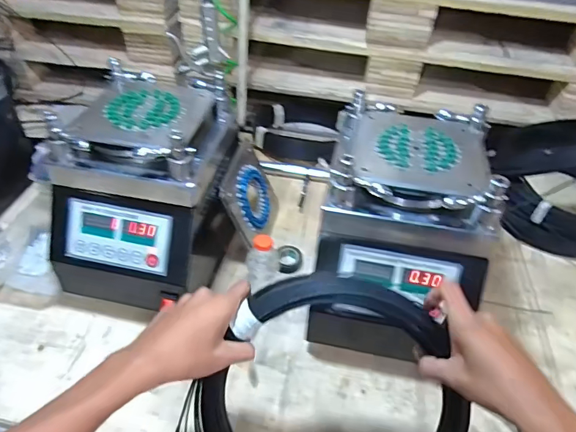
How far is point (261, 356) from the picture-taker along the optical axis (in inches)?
26.15

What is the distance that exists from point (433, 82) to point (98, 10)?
94.8 centimetres

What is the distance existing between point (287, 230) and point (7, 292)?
0.499 m

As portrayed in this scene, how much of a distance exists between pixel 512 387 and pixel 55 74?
1517 mm

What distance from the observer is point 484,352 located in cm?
40.6

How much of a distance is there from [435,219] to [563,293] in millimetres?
368

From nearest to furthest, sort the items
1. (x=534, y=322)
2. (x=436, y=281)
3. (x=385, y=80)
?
(x=436, y=281) → (x=534, y=322) → (x=385, y=80)

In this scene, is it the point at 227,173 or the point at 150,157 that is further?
the point at 227,173

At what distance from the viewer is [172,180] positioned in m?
0.597

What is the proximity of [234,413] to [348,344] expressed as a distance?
0.612ft

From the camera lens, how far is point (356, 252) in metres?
0.585

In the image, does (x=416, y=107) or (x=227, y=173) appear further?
(x=416, y=107)

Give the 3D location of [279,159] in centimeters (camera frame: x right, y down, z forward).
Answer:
(-2.1, -13.5, 105.4)

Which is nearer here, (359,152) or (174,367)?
(174,367)

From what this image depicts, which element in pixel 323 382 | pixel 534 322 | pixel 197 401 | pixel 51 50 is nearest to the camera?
pixel 197 401

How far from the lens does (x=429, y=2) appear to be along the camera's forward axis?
3.035ft

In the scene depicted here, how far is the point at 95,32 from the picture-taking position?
1348 millimetres

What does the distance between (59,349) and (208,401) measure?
30.6 cm

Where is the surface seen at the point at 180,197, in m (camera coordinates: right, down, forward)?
(-0.146, -0.025, 0.601)

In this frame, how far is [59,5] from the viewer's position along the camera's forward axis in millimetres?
1192

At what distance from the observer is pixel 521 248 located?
0.846 m

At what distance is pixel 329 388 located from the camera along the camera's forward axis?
635 mm

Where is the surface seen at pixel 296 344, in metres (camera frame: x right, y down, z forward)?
(0.013, 0.198, 0.684)
